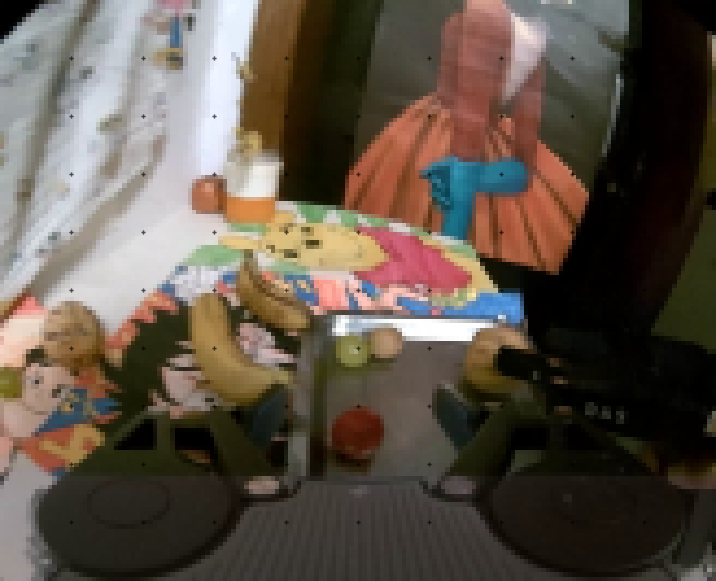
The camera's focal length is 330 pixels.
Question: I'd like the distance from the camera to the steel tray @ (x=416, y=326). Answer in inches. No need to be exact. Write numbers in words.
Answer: eleven inches

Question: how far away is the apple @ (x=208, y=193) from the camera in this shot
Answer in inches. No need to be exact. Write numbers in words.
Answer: eighteen inches

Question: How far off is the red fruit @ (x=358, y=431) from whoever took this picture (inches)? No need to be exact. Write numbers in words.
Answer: seven inches

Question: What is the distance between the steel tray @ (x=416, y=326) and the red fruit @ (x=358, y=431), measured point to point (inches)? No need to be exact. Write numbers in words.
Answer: five inches

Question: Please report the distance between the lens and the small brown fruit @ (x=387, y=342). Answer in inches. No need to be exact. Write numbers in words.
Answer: ten inches

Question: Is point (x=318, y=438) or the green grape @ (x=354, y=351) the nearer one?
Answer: point (x=318, y=438)

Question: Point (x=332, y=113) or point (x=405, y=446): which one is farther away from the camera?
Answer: point (x=332, y=113)

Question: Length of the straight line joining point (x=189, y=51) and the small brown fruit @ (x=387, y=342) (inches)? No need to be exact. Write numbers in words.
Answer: twenty inches

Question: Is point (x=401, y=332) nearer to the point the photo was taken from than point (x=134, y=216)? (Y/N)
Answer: Y

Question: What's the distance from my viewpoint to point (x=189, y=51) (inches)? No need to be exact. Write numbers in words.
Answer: thirteen inches

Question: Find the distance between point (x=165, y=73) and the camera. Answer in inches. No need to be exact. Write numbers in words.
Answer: eleven inches

